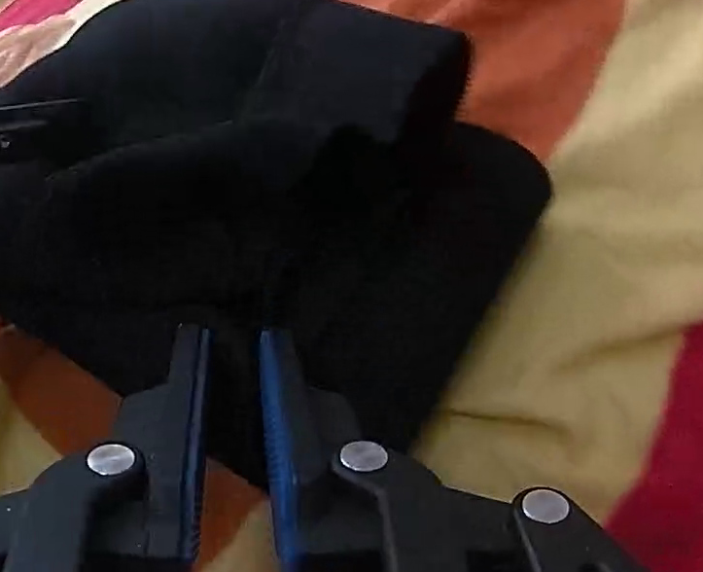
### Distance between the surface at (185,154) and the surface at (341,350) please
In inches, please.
Somewhere around 2.6 inches.

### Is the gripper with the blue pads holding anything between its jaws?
Nothing appears to be gripped; its jaws are open.

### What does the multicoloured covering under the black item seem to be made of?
It seems to be made of soft fabric.

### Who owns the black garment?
I can't tell from the photo who owns it.

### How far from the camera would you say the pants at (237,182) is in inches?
Estimated at 6.0 inches.

